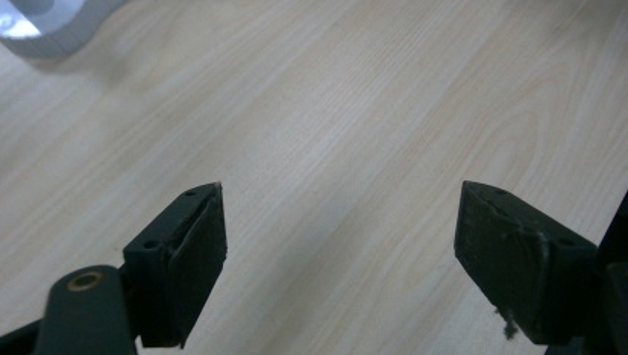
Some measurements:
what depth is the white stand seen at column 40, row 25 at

In camera coordinates, the white stand seen at column 40, row 25 has a depth of 18 centimetres.

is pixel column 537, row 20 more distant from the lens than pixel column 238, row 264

Yes.

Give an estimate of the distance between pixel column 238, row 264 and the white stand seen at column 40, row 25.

A string stretched from pixel column 238, row 264 to the white stand seen at column 40, row 25 would measure 17 centimetres.

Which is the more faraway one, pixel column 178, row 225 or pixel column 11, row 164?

Comparing pixel column 11, row 164 and pixel column 178, row 225, the more distant object is pixel column 11, row 164.

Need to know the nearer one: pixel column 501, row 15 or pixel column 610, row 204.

For pixel column 501, row 15 versus pixel column 610, row 204, closer to the camera is pixel column 610, row 204.

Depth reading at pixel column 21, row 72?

Relative to the camera, pixel column 21, row 72 sits at a depth of 19 centimetres.

